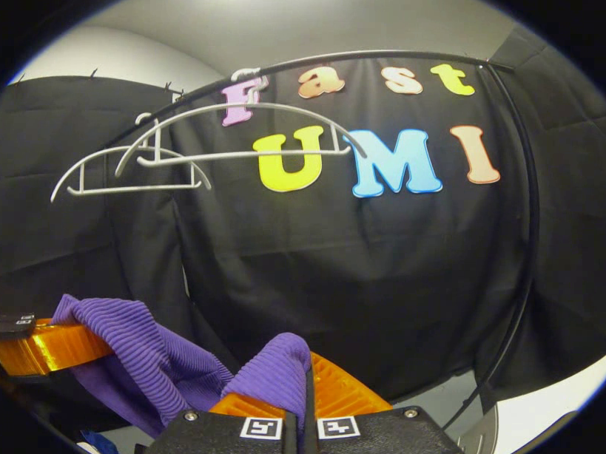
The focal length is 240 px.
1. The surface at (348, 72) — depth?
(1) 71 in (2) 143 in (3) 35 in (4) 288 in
(3)
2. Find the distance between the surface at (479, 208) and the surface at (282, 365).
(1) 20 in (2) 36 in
(2)
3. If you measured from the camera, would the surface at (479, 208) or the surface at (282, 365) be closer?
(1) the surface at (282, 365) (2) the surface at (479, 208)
(1)
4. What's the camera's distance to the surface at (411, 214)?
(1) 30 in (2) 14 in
(1)
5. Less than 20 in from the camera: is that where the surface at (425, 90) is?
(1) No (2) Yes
(1)
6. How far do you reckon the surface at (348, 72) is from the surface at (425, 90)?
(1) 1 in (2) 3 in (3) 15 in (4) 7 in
(3)
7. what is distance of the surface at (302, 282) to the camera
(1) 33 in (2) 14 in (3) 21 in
(1)
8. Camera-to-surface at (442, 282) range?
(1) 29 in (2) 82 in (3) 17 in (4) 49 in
(1)
